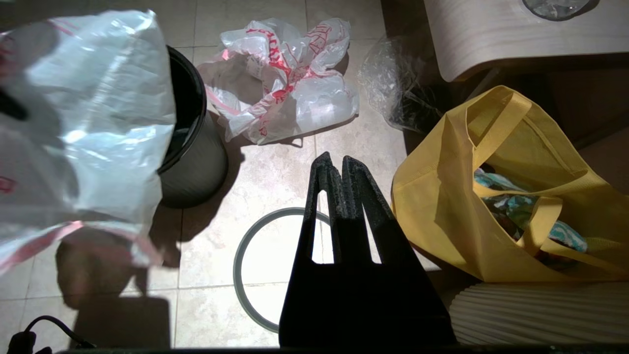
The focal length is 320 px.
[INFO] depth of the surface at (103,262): 66.6 centimetres
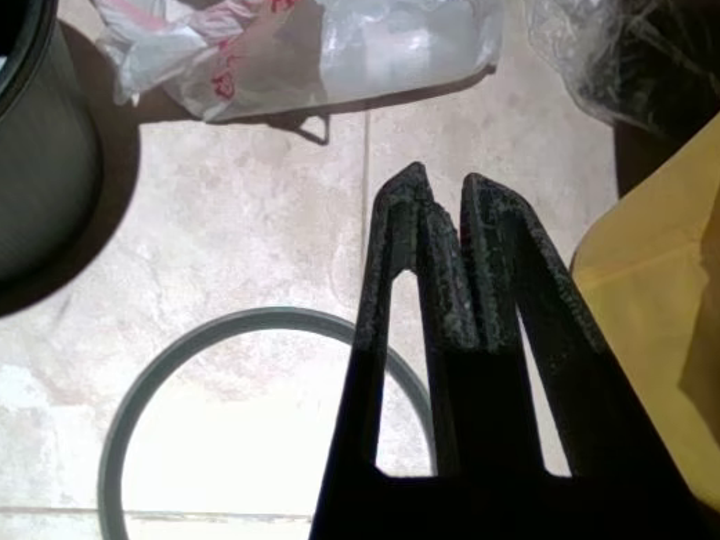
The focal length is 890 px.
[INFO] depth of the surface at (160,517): 65.7 centimetres
